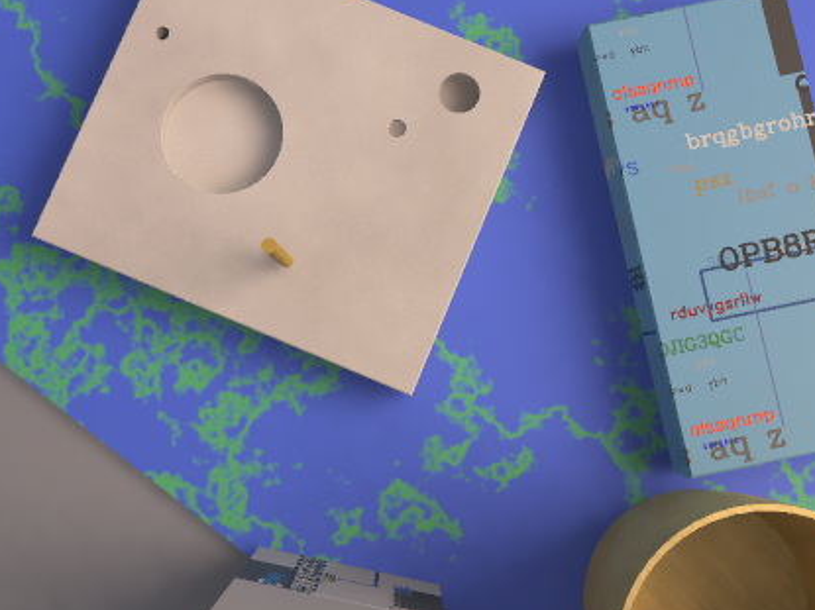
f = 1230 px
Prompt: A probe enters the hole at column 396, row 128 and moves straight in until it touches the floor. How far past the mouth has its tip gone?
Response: roughly 0.003 metres

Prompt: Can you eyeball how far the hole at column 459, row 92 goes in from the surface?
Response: roughly 0.011 metres

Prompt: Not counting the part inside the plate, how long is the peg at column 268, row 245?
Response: roughly 0.054 metres

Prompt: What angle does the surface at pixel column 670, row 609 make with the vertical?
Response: roughly 90°

